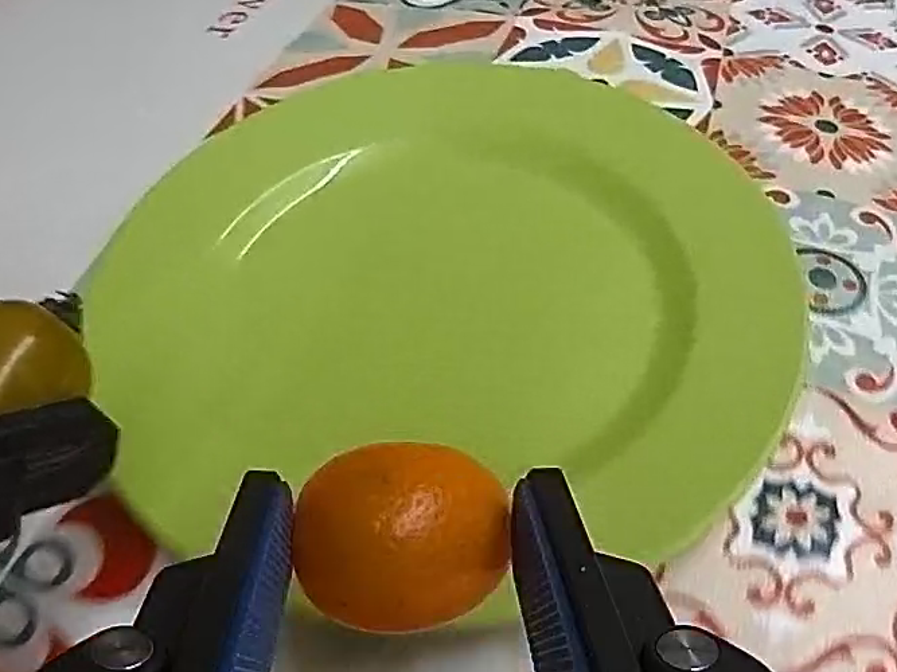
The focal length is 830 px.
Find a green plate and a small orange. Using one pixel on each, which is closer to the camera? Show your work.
Green plate: pixel (506, 265), depth ≈ 26.3 cm
Small orange: pixel (401, 532), depth ≈ 11.6 cm
Compare the depths: 11.6 < 26.3
Answer: small orange
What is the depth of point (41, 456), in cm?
11.7
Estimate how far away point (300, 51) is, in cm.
38.4
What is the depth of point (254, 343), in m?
0.251
